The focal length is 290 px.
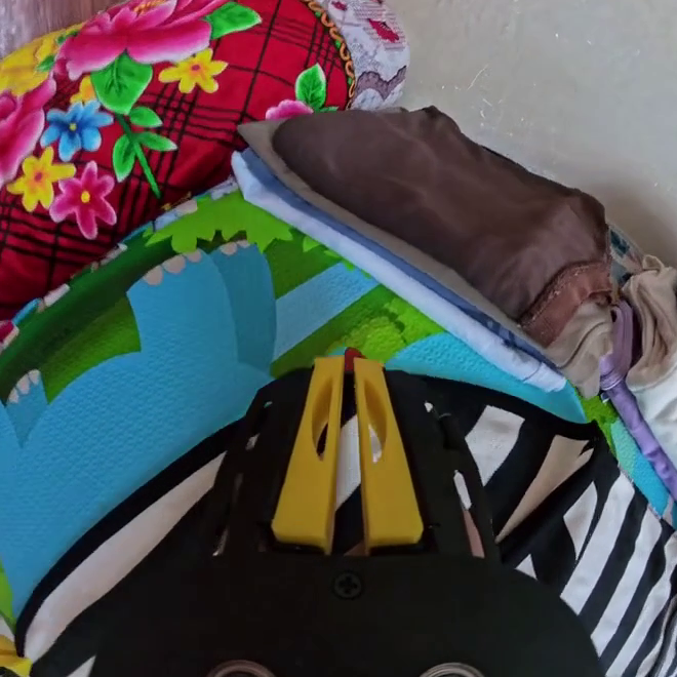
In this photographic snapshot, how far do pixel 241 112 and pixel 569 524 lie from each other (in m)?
0.528

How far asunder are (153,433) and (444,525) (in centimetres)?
21.3

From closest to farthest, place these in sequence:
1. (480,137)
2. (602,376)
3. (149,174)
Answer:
1. (602,376)
2. (149,174)
3. (480,137)

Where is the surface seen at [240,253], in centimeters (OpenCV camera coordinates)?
(-9.9, -8.6, 27.8)

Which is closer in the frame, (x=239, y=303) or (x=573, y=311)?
(x=573, y=311)

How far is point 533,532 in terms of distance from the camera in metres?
0.150

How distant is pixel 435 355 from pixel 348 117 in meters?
0.300

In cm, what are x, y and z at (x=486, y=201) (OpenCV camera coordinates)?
(14.2, -13.5, 24.2)

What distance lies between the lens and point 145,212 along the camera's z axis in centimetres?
26.7

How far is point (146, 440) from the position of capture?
0.182m

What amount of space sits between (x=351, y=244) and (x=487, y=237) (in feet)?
0.409

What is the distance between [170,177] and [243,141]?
95 millimetres

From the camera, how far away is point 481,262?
197 millimetres

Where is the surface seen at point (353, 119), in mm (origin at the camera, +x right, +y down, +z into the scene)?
(16, -269, 299)

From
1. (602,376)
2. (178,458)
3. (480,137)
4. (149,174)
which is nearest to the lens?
(178,458)

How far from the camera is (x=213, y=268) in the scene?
0.267 metres

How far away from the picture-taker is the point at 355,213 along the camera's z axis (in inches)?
10.10

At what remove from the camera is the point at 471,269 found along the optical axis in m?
0.203

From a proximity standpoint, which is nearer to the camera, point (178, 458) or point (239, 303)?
point (178, 458)

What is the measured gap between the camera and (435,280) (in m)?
0.234

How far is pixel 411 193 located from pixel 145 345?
0.886ft

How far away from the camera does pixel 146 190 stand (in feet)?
0.829

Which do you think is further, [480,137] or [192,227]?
[480,137]
